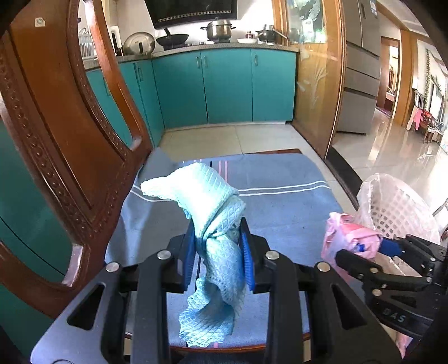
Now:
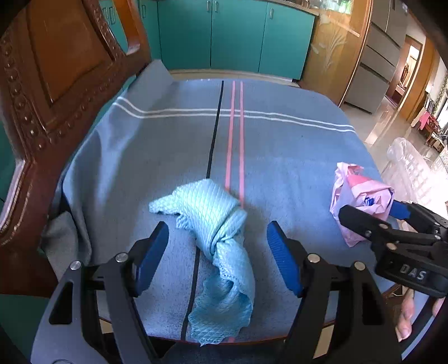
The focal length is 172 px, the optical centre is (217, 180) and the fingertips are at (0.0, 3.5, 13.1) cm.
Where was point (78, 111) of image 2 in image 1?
[109, 209]
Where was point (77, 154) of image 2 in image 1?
[112, 236]
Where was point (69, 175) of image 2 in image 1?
[107, 249]
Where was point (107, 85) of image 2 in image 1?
[124, 183]
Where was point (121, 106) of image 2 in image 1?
[135, 192]
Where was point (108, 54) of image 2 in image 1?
[119, 156]
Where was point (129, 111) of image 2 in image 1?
[141, 196]
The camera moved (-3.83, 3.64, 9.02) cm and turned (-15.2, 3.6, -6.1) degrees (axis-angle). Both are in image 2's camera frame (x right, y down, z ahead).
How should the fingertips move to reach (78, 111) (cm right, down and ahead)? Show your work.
In image 1: (109, 209)
Lens distortion: too large to triangulate
Estimated depth ~ 11.9 cm
Right of the camera ~ -13.9 cm
Down from the camera ~ -6.9 cm
Offset = (right, down, depth) - fingertips = (-13.9, -6.9, 11.9) - (0.0, 3.5, 13.1) = (-13.9, -10.4, -1.2) cm
Is that point where the fingertips would close? no
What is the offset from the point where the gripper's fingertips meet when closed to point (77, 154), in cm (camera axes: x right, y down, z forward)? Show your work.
In image 1: (112, 236)
Lens distortion: too large to triangulate
Estimated depth ~ 15.8 cm
Right of the camera ~ -17.3 cm
Down from the camera ~ -3.2 cm
Offset = (right, down, depth) - fingertips = (-17.3, -3.2, 15.8) - (0.0, 3.5, 13.1) = (-17.3, -6.7, 2.7) cm
Is that point where the fingertips would close? no
